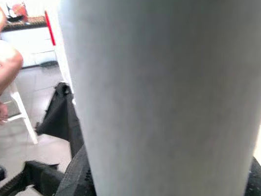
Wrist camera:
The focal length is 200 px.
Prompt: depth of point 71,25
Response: 1.8 inches

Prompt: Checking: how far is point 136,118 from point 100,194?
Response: 1.3 inches

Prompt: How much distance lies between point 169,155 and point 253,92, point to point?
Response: 1.0 inches

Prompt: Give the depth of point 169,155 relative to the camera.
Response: 1.9 inches

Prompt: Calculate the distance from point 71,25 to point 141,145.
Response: 1.3 inches

